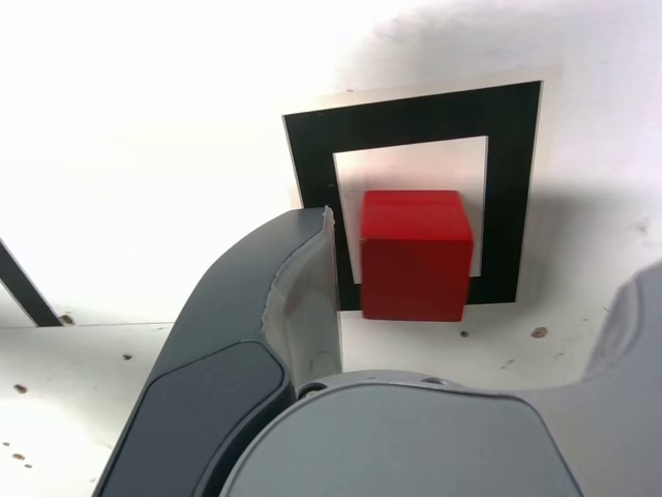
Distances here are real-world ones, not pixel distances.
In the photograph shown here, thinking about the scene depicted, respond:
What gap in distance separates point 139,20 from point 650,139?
0.644 feet

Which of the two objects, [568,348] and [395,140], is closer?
[395,140]

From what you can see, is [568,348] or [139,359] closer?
[568,348]

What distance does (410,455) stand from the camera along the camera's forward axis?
5.4cm

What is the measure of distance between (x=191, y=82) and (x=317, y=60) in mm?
51

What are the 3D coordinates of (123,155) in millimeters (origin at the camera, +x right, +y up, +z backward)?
(-92, 42, -180)

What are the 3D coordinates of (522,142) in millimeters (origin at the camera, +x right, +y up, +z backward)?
(76, 42, -157)

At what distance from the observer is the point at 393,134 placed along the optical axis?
161 mm

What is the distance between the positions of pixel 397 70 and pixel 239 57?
5.9cm

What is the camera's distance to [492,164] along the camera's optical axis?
16.4 cm

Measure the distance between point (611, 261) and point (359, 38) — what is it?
149mm

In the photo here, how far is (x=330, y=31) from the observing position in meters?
0.143

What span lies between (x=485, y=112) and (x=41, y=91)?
0.593ft

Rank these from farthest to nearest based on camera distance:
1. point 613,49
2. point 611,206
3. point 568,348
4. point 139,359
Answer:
1. point 139,359
2. point 568,348
3. point 611,206
4. point 613,49

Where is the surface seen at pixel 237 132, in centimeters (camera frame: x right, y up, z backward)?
(-3.8, 4.9, -16.8)

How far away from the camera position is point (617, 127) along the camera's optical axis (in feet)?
0.493

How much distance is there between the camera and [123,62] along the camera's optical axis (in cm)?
15.7

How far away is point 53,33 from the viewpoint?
0.154 metres

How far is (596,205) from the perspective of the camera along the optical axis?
16.8 cm

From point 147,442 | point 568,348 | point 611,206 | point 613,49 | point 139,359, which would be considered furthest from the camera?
point 139,359

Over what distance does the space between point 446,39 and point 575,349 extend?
17.4cm

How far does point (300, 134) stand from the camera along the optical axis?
0.165m

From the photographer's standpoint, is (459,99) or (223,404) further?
(459,99)
